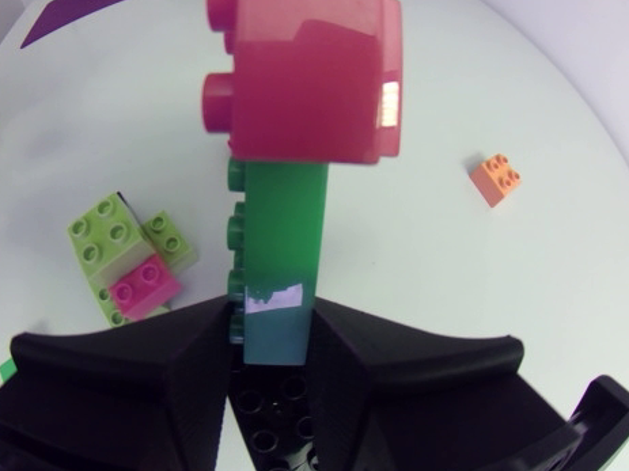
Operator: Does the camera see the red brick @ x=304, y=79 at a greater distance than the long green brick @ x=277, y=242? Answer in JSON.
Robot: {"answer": false}
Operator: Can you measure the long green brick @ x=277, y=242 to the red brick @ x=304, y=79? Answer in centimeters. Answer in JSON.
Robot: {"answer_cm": 4.3}
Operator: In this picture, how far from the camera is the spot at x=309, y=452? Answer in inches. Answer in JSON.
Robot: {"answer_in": 3.7}
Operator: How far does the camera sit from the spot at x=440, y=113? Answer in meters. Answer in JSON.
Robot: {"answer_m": 0.249}
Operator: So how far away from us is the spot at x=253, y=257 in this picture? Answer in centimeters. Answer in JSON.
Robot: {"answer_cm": 8.4}
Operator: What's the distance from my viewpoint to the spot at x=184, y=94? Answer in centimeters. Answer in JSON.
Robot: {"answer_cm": 22.6}
